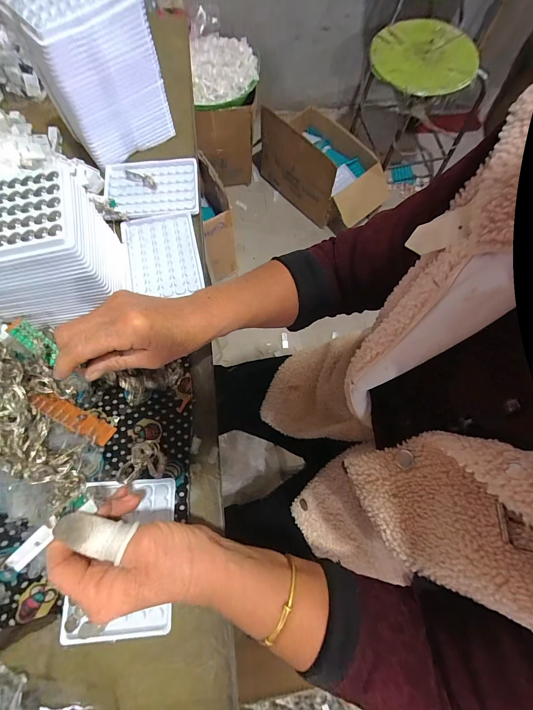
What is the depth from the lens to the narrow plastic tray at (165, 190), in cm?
44.4
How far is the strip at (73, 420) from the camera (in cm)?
33.3
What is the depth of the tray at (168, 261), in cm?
41.4
